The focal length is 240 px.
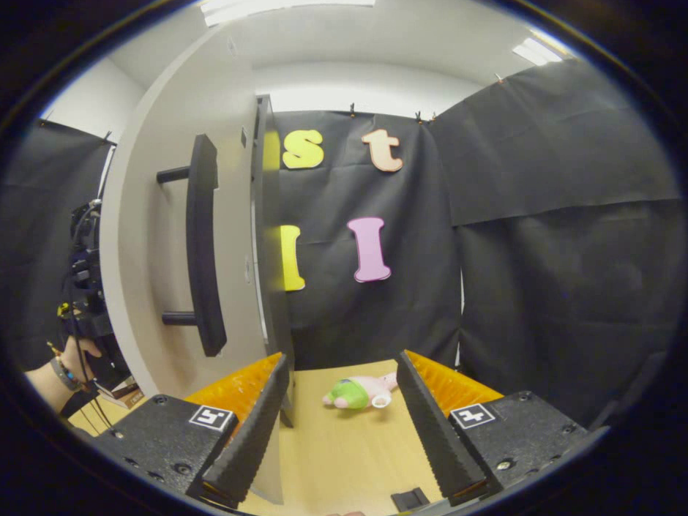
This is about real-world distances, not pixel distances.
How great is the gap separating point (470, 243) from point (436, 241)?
0.165 meters

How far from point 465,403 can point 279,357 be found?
0.376 feet

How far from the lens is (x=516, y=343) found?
698 mm

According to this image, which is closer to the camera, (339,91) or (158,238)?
(158,238)

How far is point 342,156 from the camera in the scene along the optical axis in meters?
1.046

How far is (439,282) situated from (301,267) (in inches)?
24.93

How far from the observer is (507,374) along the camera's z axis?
70.2 cm

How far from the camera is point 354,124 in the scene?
42.33 inches

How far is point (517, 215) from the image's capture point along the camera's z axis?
69.8 centimetres

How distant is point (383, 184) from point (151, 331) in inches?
43.31

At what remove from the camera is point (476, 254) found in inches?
36.39

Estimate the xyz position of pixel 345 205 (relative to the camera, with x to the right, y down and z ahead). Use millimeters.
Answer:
(9, -266, 1024)

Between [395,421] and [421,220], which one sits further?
[421,220]

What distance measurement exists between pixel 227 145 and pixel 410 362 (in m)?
0.335

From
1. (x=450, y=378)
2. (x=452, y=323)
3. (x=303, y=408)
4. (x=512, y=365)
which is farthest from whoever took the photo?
(x=452, y=323)

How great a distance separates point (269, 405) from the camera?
0.089m

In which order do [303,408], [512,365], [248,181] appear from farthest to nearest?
[512,365] > [303,408] > [248,181]

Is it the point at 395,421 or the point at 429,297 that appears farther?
the point at 429,297

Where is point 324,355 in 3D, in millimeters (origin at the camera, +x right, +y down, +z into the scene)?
(-87, 499, 980)

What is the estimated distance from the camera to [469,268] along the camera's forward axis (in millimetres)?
965

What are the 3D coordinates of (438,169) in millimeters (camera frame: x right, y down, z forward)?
(488, -520, 1067)

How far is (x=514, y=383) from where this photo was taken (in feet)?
2.143

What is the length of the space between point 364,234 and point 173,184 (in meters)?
0.921
